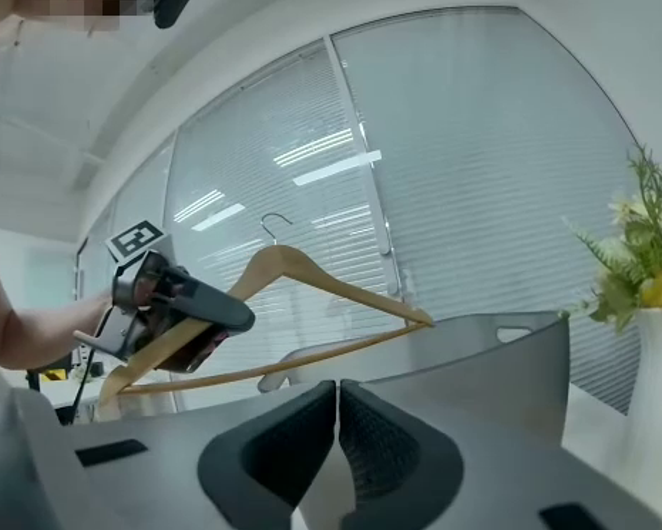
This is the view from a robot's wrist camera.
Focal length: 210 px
**Question:** farther from camera: pixel (508, 204) or pixel (377, 111)?
**Answer:** pixel (377, 111)

**Question:** farther from camera: pixel (433, 218) or pixel (247, 80)?
**Answer:** pixel (247, 80)

**Question:** farther from camera: pixel (476, 366) or pixel (309, 329)?
**Answer:** pixel (309, 329)

**Question:** Pixel (340, 309) is how far from the camera? (Unit: cm)
**Answer:** 60.4 cm

**Question:** How far from pixel (309, 329) is pixel (377, 111)? (Unit: cm)
**Answer:** 77.2 cm

**Question:** What is the true 3D distance from pixel (340, 309) to pixel (433, 218)? (Unit: cm)
**Answer:** 36.6 cm

